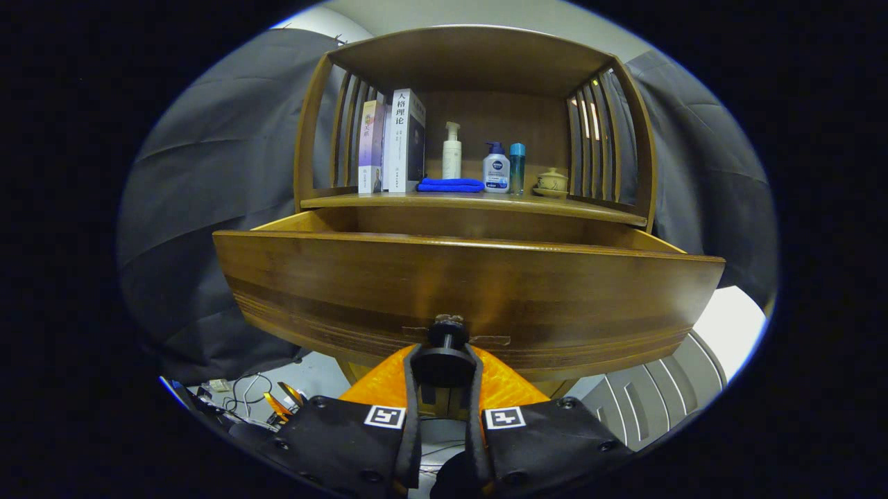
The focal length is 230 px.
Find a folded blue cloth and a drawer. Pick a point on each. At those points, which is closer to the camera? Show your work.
Folded blue cloth: pixel (450, 185), depth ≈ 44.5 cm
Drawer: pixel (472, 284), depth ≈ 12.8 cm
Compare the depths: 12.8 < 44.5
Closer: drawer
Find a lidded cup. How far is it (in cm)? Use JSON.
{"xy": [552, 181], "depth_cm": 46.5}
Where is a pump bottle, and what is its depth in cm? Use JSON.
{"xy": [452, 151], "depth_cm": 46.5}
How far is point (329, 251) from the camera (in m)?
0.129
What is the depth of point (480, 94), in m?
0.477
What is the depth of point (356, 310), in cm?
14.5
